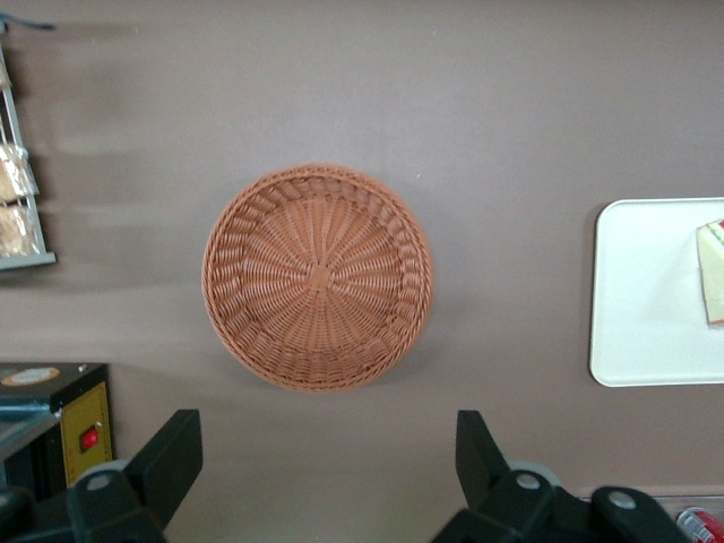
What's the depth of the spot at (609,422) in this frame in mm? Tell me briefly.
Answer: 645 millimetres from the camera.
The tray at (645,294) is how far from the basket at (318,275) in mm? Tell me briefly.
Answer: About 460 millimetres apart.
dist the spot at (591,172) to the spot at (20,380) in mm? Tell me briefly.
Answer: About 794 millimetres apart.
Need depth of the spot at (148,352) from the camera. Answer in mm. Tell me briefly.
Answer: It's roughly 628 millimetres from the lens.
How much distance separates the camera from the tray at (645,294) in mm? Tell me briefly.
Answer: It's roughly 616 millimetres from the lens.
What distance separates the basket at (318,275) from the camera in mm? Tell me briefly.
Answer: The basket at (318,275) sits about 599 millimetres away.
